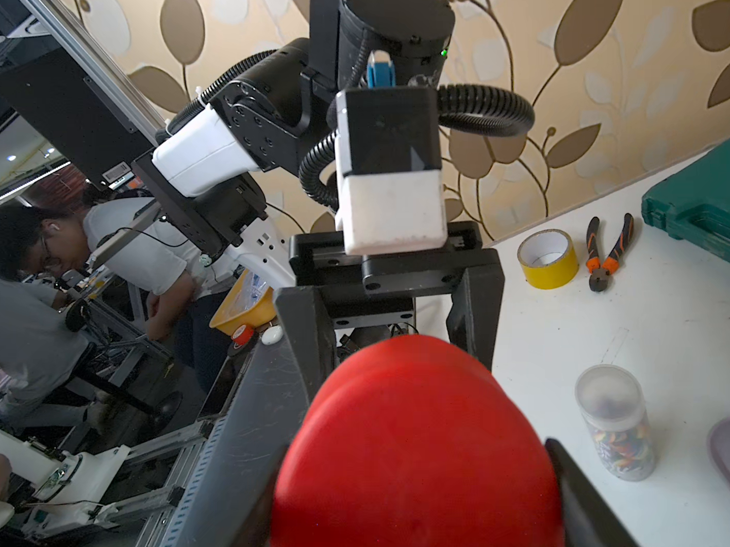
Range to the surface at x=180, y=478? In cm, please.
79.9 centimeters.

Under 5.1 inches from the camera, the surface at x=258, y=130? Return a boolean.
False

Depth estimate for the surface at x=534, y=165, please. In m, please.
0.672 meters.

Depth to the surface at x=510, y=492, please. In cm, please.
7.1 centimeters.

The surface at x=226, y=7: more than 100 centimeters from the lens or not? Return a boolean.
False

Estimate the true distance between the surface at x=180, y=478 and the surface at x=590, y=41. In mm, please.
1125 millimeters.

